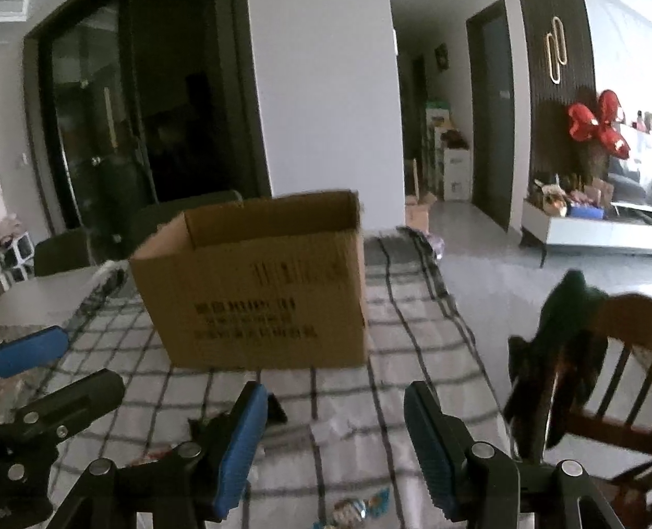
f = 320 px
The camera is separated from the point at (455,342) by 13.2 inches.
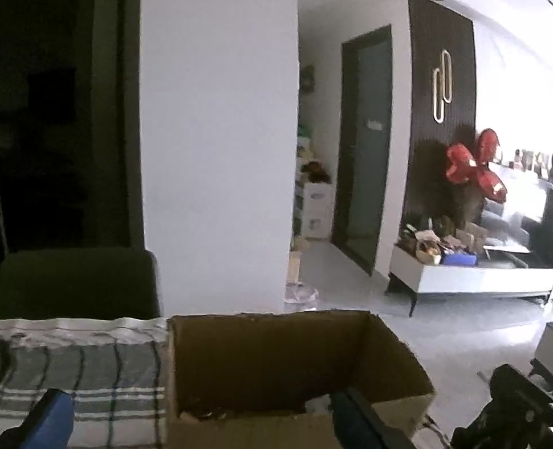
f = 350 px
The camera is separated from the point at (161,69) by 45.9 inches.
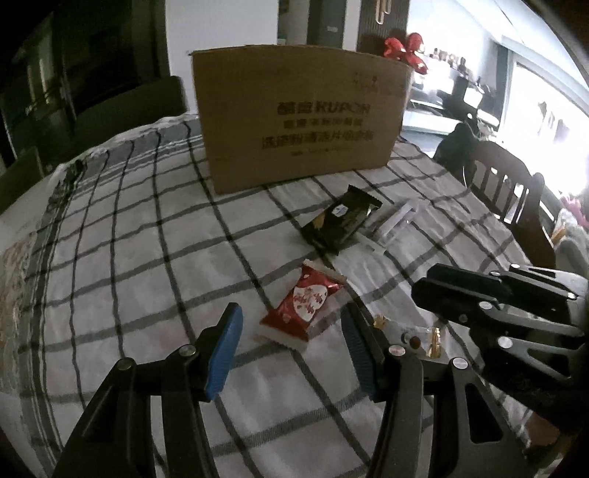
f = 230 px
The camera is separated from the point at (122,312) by 5.5 inches.
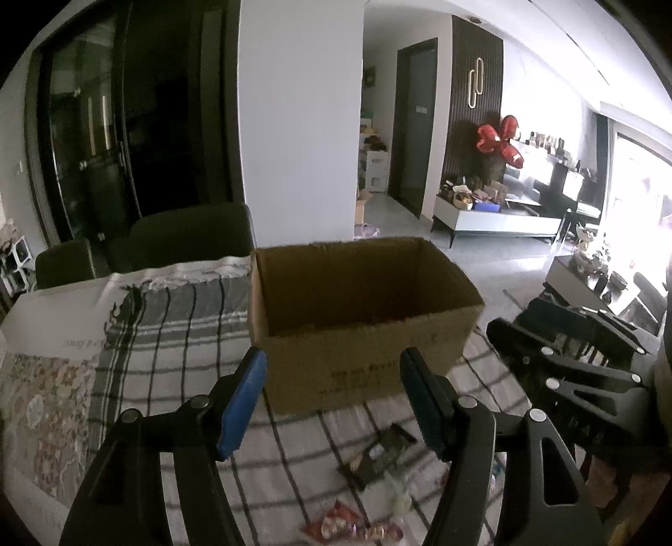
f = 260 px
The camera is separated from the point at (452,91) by 64.1 inches.
